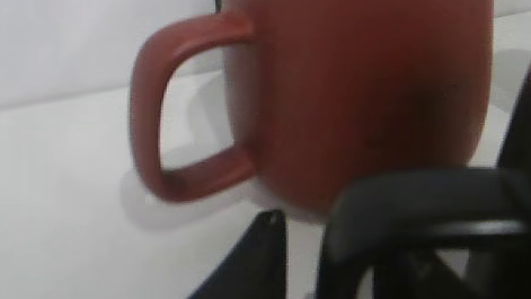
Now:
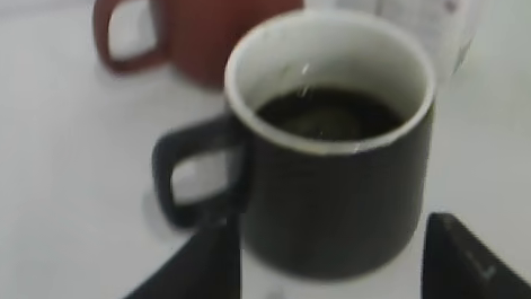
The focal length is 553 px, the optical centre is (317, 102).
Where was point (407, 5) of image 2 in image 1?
out of view
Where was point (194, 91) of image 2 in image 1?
[305, 221]
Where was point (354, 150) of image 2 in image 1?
out of view
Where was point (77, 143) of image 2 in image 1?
out of view
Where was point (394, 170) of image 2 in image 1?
out of view
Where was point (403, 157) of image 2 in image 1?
out of view
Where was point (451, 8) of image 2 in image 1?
out of view
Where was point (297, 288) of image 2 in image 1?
out of view
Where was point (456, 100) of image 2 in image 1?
out of view
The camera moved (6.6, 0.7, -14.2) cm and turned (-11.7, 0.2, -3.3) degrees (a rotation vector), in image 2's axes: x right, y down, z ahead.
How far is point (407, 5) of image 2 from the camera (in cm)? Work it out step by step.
In image 1: out of view, so can't triangulate
Depth by eye ~ 30.7 cm
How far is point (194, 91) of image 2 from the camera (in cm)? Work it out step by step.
In image 1: (305, 221)
Lens distortion: small
Corrected for the turn = (305, 221) rotated by (11.7, -0.2, 3.3) degrees = (300, 105)
Parallax in x = 300 - 194 = 106 px
Pixels from centre = 300 - 317 = -17 px
Depth = (focal length * move right - pixels from centre * move ahead) / parallax = (553 * 6.6 - (-17) * (-14.2)) / 106 = (3649.8 - 241.4) / 106 = 3408.4 / 106 = 32.2 cm
